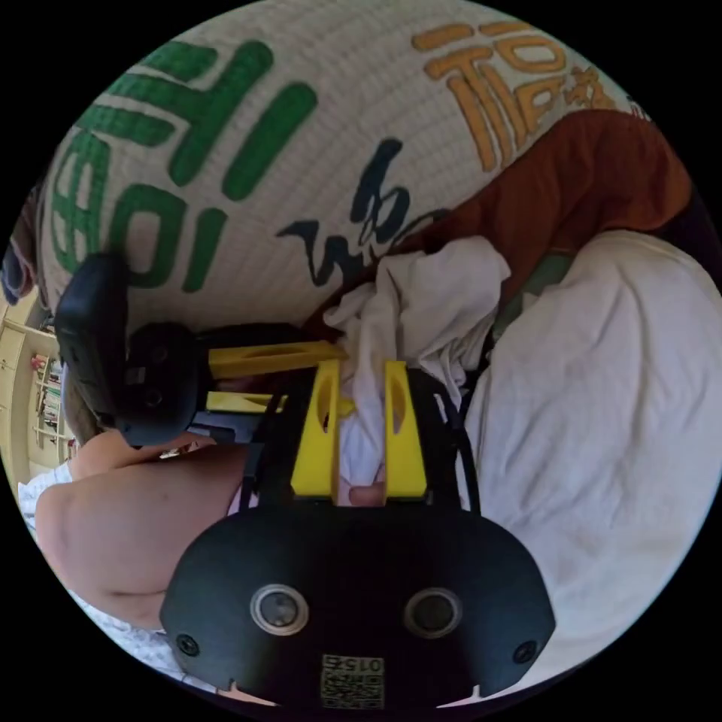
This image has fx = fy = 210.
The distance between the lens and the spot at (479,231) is 147mm.
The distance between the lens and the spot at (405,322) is 168mm.
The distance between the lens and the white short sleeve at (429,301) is 159mm.
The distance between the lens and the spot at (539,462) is 89mm.
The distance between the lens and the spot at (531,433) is 99mm.
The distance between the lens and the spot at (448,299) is 153mm.
